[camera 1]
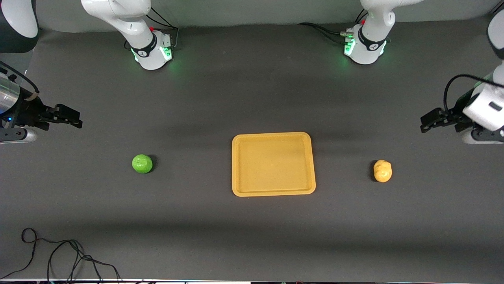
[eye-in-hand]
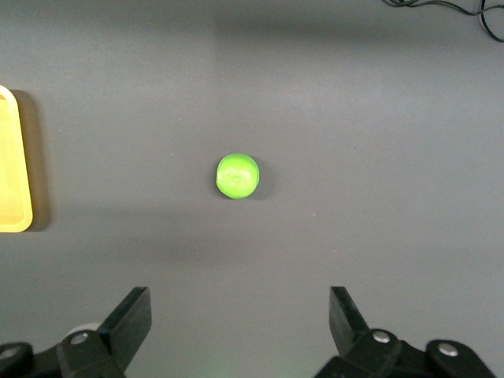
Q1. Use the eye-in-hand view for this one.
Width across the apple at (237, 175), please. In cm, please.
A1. 7.3

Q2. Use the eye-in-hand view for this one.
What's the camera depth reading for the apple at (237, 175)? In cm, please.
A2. 49.6

